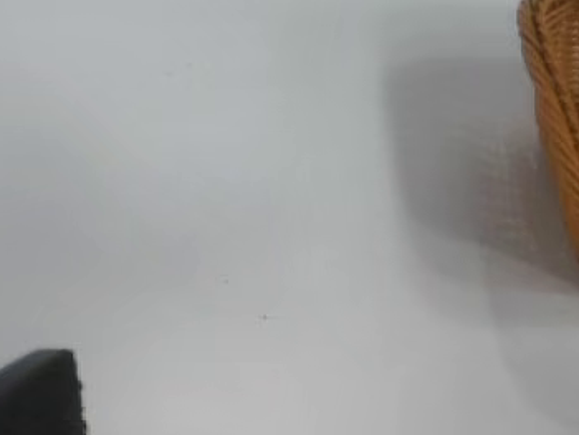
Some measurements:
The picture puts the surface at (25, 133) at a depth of 50.1 centimetres.
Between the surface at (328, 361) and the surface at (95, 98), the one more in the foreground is the surface at (328, 361).
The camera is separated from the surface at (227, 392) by 39.9 centimetres.
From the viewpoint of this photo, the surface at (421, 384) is 40.0 centimetres away.
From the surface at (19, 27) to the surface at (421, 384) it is 34.0 centimetres.
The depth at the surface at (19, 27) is 55.7 centimetres.
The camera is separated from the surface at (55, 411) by 11.7 centimetres.
